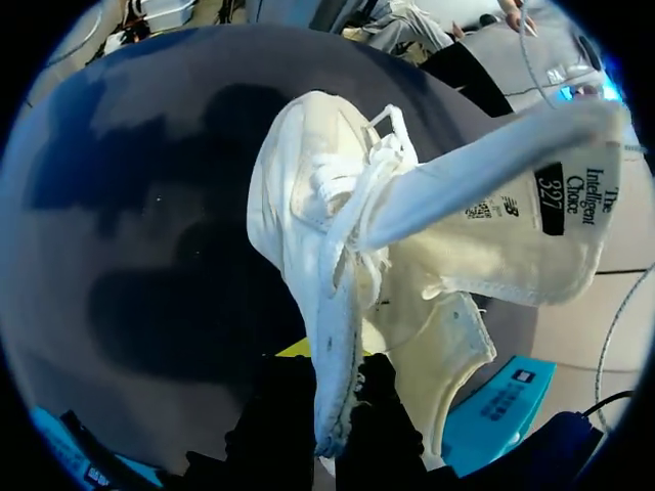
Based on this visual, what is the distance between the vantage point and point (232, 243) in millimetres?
168

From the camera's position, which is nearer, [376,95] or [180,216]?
[180,216]

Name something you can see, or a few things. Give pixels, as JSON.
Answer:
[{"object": "shoe", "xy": [329, 205]}]

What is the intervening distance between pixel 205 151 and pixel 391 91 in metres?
0.263

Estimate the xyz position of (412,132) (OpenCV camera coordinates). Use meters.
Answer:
(0.119, -0.161, 0.246)

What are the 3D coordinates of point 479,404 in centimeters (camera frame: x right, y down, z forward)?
(27.9, 27.8, 23.9)

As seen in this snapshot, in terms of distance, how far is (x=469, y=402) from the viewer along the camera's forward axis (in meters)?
0.257

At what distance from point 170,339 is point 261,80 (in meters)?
0.280

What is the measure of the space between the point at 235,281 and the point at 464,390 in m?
0.404

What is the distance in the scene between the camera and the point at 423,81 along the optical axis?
0.909ft

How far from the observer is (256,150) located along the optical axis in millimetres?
177

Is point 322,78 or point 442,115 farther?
point 442,115

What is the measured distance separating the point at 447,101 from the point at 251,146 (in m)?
0.382

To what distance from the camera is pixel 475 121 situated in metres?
0.331

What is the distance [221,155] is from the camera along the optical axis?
16.7 cm

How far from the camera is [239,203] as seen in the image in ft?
0.562

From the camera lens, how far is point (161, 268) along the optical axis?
5.68 inches

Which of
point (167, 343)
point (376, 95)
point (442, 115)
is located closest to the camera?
point (167, 343)
